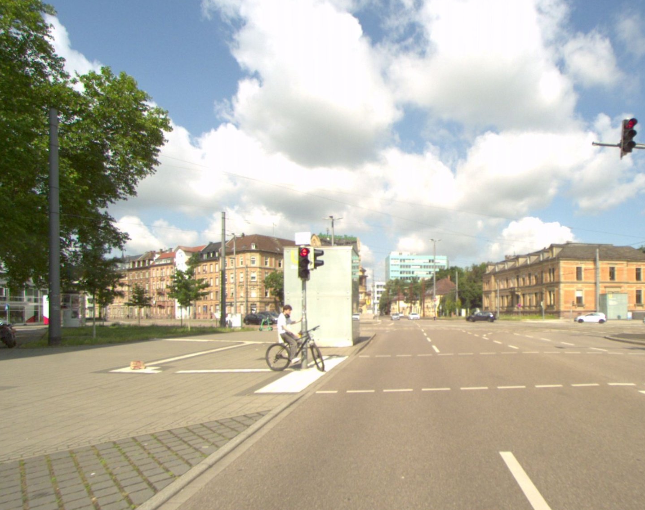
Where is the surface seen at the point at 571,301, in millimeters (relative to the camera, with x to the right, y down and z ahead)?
(43851, 7627, 64608)

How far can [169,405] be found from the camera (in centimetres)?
812

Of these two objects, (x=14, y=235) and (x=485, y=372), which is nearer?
(x=485, y=372)

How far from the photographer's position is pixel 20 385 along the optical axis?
10.9m

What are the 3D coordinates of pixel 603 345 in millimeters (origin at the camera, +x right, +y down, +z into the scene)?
(12689, 3929, 16016)

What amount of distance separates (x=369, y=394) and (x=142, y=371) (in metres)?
7.42

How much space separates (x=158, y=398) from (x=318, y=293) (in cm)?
901

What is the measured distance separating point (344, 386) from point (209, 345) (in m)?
13.0

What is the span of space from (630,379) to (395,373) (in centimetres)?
543

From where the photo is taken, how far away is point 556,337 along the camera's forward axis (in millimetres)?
21035

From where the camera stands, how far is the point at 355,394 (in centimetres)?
789

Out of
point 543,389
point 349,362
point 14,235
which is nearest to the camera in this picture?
point 543,389

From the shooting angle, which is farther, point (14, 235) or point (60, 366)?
point (14, 235)

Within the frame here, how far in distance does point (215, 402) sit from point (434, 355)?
8.09 m

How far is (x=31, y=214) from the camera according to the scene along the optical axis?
26465mm

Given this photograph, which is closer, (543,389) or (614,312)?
(543,389)

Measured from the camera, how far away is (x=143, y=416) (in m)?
7.30

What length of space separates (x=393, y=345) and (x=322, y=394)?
11351 millimetres

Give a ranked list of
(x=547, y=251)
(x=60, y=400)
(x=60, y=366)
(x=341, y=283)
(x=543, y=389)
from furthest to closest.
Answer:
(x=547, y=251) > (x=341, y=283) > (x=60, y=366) > (x=60, y=400) > (x=543, y=389)

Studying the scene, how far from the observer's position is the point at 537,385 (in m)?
7.42

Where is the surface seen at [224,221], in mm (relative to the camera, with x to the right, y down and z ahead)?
(-7882, -2644, 38504)

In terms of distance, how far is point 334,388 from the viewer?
8.68 m

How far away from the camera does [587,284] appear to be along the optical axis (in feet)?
213
